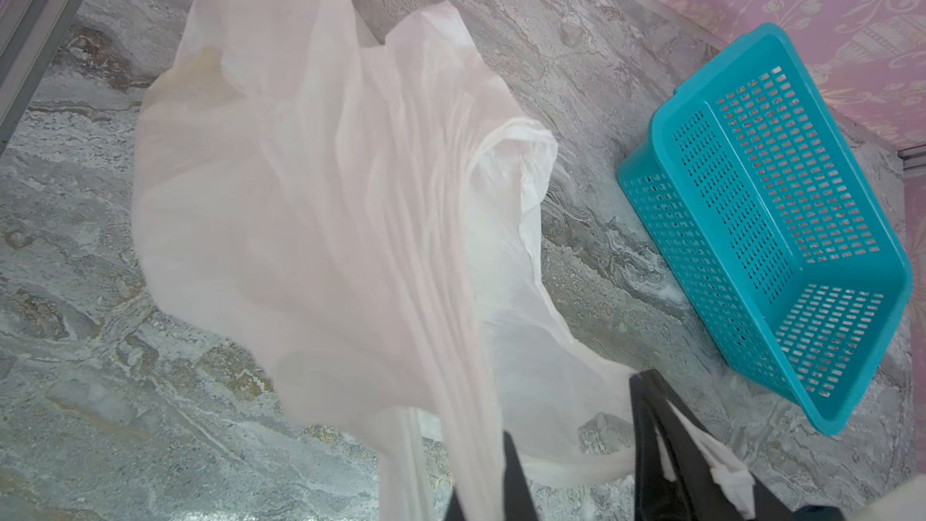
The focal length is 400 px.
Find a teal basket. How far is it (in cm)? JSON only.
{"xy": [744, 186], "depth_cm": 54.9}
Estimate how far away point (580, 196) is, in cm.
45.2
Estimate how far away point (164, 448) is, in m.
0.286
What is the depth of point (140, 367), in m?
0.288
